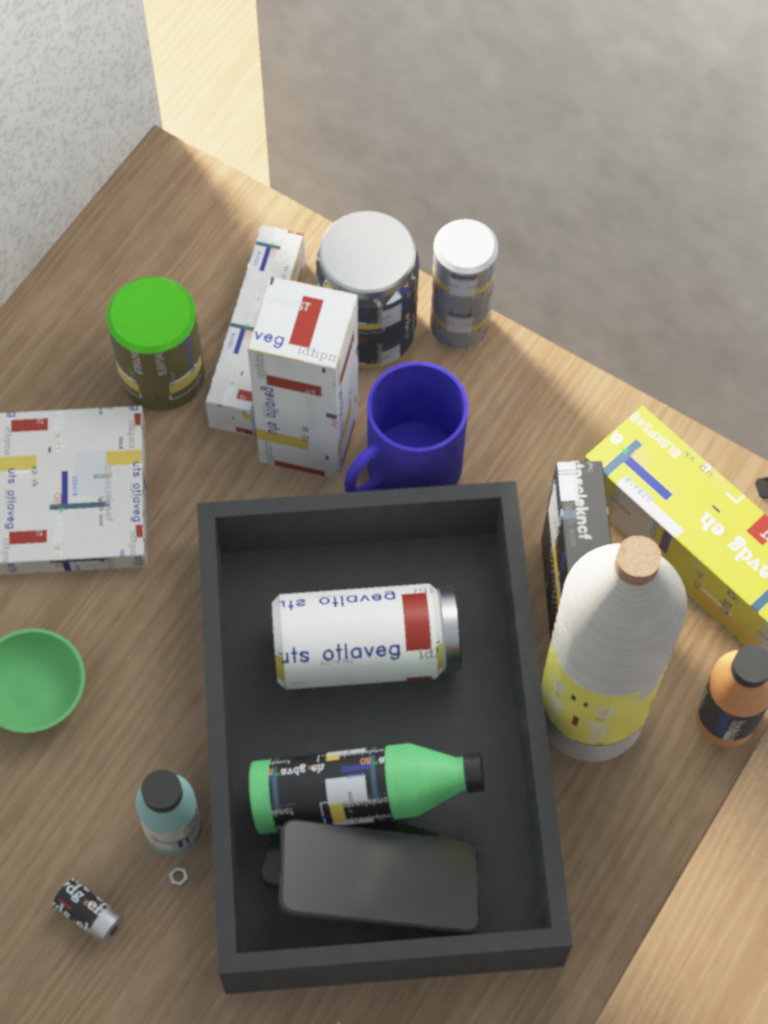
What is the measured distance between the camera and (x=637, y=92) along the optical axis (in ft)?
5.64

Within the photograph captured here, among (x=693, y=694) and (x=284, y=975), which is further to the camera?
(x=693, y=694)

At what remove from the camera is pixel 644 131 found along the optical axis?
1.76 meters

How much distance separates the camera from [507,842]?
61.02 inches

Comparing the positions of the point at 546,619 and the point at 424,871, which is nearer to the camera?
the point at 424,871

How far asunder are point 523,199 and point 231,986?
0.86 m

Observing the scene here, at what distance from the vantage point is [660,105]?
1.72 meters

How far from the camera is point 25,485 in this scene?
165.3 cm

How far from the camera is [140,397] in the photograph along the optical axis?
169.2 cm

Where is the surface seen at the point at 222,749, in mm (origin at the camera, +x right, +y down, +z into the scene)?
(-124, 182, 1505)

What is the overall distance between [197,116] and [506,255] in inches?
39.58

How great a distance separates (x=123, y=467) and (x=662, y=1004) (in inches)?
43.69

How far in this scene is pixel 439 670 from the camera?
1565 millimetres

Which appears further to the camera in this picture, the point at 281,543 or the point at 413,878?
the point at 281,543

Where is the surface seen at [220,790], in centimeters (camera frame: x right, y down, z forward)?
(-12.4, 21.1, 149.1)

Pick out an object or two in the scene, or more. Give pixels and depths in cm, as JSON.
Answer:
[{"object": "bottle", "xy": [734, 697], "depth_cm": 150.6}, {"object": "can", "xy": [463, 284], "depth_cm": 163.7}]

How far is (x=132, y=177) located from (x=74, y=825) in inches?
24.17

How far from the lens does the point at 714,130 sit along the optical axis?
1700 millimetres
